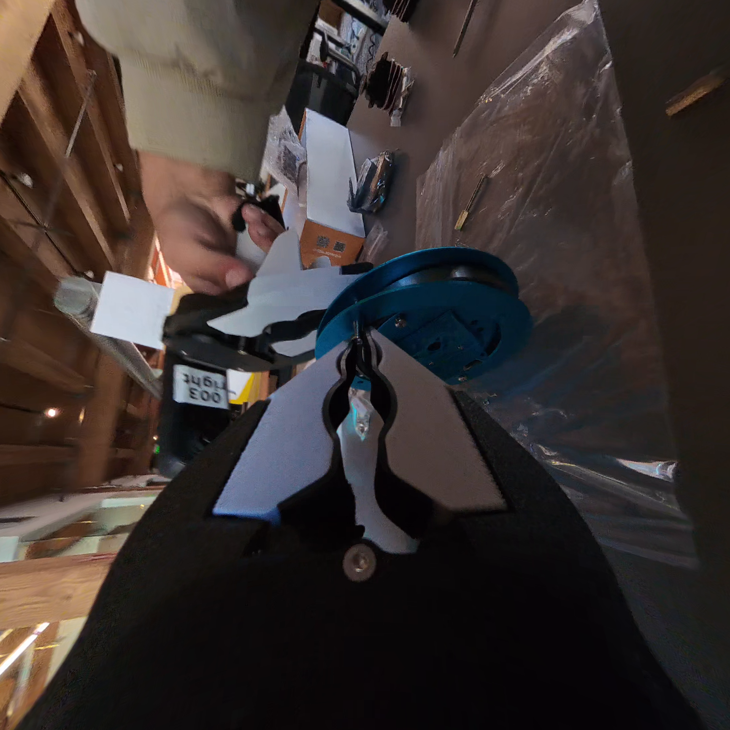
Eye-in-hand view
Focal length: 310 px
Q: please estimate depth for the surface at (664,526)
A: About 11.9 cm.
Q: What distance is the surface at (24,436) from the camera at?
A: About 421.4 cm.
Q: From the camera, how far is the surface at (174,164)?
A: About 19.7 cm.
